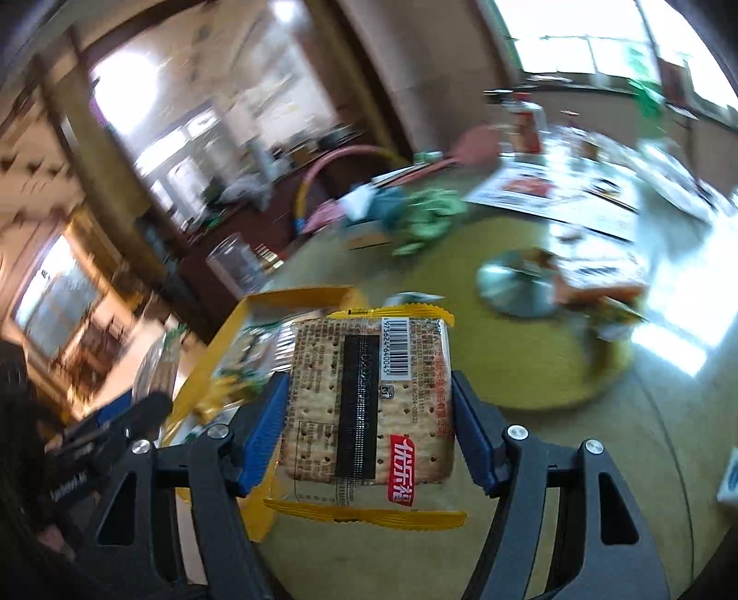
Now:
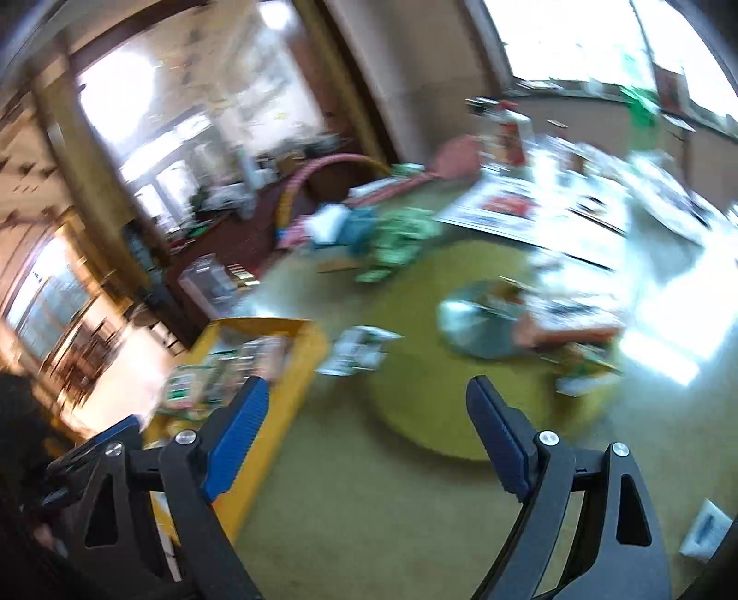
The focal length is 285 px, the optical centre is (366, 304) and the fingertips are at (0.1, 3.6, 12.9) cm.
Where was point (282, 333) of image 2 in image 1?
[324, 302]
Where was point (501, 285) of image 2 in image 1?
[532, 252]
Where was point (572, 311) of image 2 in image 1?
[599, 272]
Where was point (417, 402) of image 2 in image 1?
[466, 357]
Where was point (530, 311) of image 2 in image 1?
[562, 273]
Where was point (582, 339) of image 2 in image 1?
[611, 296]
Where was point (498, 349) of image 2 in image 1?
[534, 308]
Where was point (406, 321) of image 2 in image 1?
[444, 287]
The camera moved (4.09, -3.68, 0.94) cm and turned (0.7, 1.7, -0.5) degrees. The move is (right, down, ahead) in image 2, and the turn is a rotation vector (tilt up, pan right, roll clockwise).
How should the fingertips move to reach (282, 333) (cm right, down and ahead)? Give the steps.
In image 1: (324, 302)
Lens distortion: too large to triangulate
Depth by eye ≈ 37.2 cm
Right of the camera ≈ -11.3 cm
Down from the camera ≈ 3.9 cm
From the fingertips = (right, down, depth) − fingertips = (-11.3, 3.9, 37.2) − (0.1, 3.6, 12.9) = (-11.4, 0.3, 24.3) cm
Between the fingers? no
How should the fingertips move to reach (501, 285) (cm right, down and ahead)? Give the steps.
In image 1: (532, 252)
Lens distortion: too large to triangulate
Depth by eye ≈ 28.3 cm
Right of the camera ≈ 14.6 cm
Down from the camera ≈ -2.1 cm
From the fingertips = (right, down, depth) − fingertips = (14.6, -2.1, 28.3) − (0.1, 3.6, 12.9) = (14.5, -5.7, 15.4) cm
Between the fingers? no
